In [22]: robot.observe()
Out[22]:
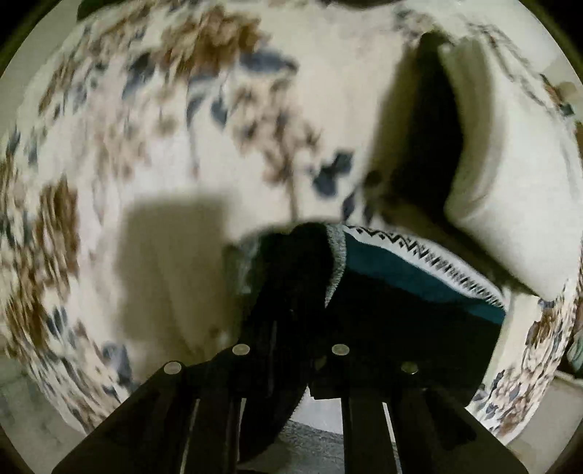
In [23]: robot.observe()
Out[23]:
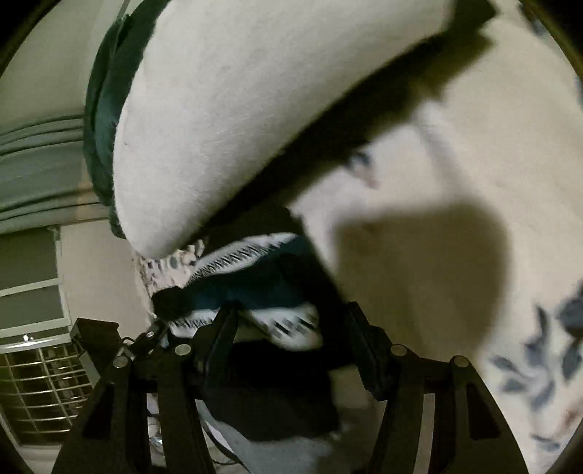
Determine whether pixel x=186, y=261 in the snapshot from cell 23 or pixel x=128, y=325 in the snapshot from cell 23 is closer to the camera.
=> pixel x=186, y=261 in the snapshot from cell 23
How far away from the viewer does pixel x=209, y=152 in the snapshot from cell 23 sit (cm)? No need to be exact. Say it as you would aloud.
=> nine centimetres
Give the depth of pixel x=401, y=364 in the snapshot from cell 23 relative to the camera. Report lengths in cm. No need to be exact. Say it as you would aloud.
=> six centimetres
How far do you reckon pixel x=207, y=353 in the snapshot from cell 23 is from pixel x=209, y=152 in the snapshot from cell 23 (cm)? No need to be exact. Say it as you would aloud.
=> eight centimetres
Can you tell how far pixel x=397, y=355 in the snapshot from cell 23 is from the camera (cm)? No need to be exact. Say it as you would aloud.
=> seven centimetres
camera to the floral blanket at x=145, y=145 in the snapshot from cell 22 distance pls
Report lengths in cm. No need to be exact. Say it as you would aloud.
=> seventeen centimetres
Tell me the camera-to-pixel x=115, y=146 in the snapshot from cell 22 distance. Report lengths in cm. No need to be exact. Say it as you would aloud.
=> seventeen centimetres
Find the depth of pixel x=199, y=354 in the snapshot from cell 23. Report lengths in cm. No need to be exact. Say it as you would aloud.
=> seven centimetres
